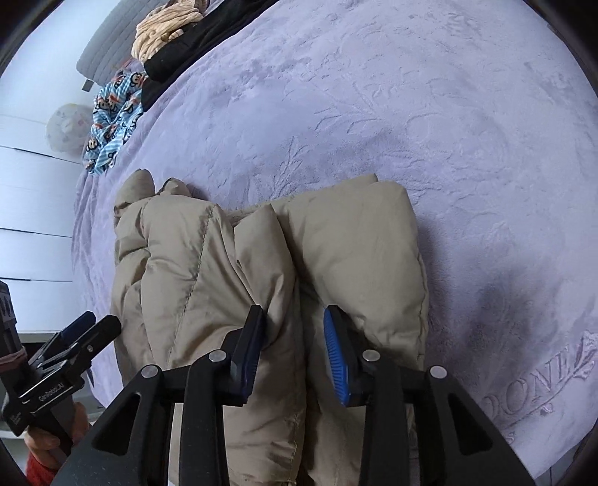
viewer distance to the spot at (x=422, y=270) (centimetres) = 9.3
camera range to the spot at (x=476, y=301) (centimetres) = 12.5
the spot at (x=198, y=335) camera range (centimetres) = 11.5
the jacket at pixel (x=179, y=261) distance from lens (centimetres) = 13.3
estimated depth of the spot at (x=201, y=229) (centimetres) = 13.3
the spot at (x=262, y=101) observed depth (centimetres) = 25.3
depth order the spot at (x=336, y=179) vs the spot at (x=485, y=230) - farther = spot at (x=336, y=179)
